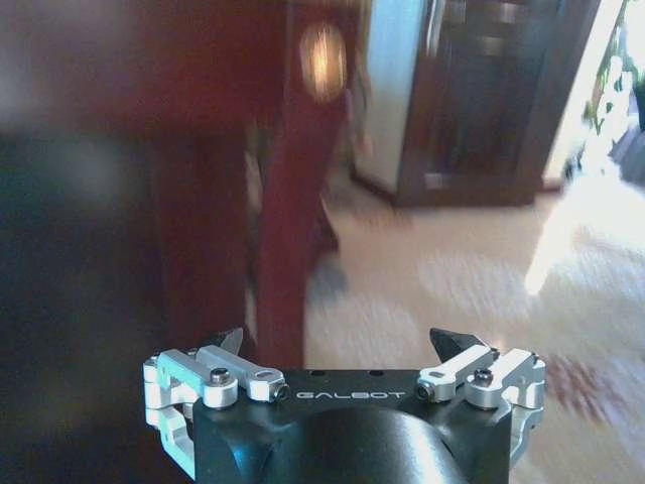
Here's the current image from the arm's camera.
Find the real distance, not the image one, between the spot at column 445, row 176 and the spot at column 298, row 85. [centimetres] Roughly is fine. 172 centimetres.
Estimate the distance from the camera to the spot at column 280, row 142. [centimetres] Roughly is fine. 38 centimetres.
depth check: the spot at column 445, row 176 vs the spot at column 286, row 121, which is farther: The spot at column 445, row 176.
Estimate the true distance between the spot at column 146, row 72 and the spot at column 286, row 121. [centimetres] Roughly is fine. 12 centimetres.
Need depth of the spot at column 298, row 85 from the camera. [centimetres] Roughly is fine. 35 centimetres.
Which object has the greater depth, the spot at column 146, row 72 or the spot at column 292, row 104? The spot at column 292, row 104.
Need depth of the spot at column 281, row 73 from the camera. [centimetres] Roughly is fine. 34 centimetres.
